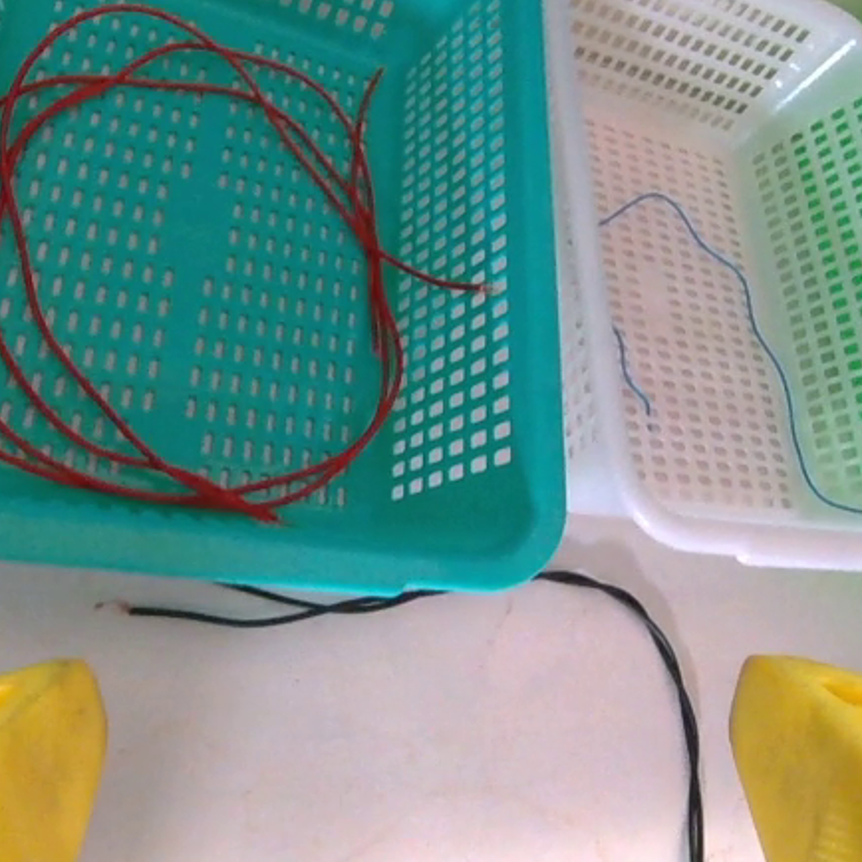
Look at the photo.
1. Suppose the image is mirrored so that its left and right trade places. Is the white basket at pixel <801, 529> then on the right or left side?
Left.
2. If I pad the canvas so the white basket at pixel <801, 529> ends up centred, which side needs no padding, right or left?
Left.
